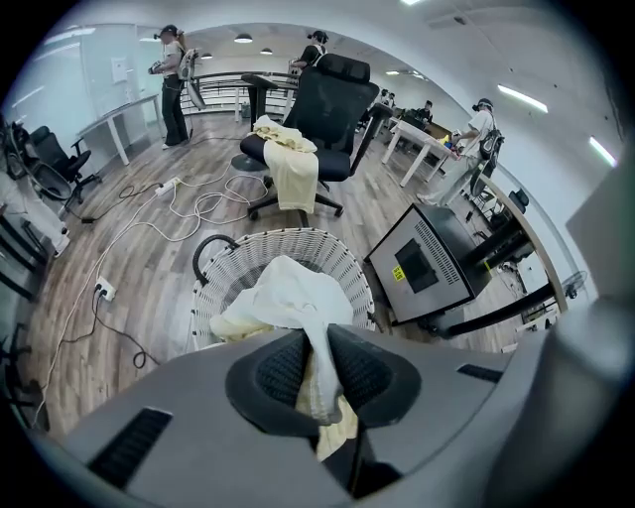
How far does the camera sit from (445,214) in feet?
2.025

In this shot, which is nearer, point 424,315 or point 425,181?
point 424,315

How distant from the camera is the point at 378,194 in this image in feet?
5.378

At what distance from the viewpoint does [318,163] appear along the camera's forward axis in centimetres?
57.8

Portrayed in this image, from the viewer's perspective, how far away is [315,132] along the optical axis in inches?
35.07

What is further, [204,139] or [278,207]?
[204,139]

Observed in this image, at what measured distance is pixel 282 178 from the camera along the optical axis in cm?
62.1

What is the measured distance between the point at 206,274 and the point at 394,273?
0.774 m

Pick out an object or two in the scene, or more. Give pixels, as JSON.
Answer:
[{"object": "white power strip", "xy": [103, 287]}, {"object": "black office chair", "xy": [331, 104]}, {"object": "person", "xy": [174, 69]}]

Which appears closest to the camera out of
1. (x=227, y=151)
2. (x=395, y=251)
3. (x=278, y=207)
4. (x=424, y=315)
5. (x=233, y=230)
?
(x=424, y=315)

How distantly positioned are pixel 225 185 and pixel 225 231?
556 millimetres

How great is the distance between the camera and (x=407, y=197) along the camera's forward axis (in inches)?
73.23

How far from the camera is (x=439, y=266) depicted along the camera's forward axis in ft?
1.612

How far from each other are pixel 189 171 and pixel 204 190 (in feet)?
1.669

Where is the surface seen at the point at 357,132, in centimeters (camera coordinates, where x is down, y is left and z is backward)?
(-364.8, -122.6, -378.7)

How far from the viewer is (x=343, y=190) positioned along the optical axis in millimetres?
1487

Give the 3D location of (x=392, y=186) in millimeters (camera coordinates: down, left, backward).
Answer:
(-965, -1094, -1959)

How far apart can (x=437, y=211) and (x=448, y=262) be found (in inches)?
11.18
